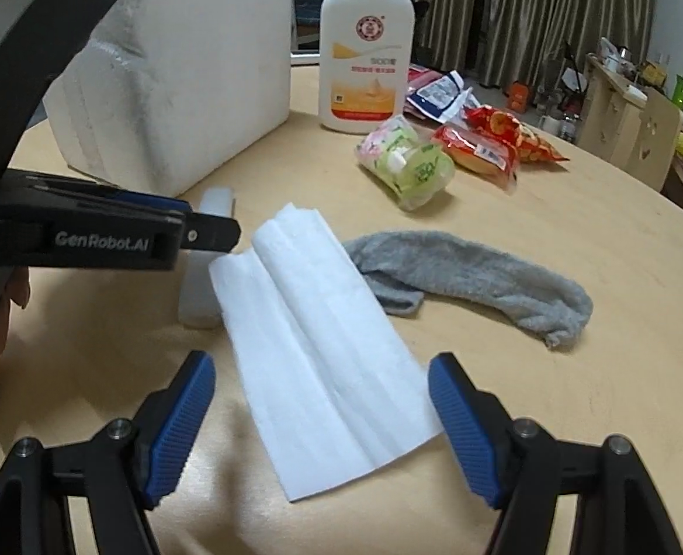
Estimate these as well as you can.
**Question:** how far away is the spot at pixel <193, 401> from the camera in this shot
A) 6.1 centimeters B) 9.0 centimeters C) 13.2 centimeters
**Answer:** B

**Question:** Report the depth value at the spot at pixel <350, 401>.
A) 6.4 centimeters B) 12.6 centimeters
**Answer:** B

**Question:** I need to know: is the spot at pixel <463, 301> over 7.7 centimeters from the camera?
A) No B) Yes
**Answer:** B

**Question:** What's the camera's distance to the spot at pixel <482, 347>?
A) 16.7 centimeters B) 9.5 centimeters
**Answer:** A

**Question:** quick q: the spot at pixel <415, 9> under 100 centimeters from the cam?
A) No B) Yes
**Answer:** A

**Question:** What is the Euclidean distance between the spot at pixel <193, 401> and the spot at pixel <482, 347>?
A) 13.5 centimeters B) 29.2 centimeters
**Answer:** A

